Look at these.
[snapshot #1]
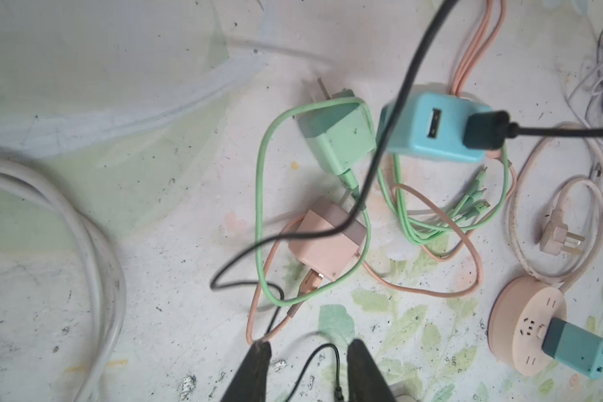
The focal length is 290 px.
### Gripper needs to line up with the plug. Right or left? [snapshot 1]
right

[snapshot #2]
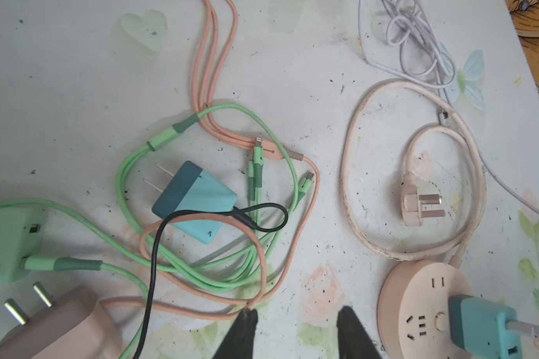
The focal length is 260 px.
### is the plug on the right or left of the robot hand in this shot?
right

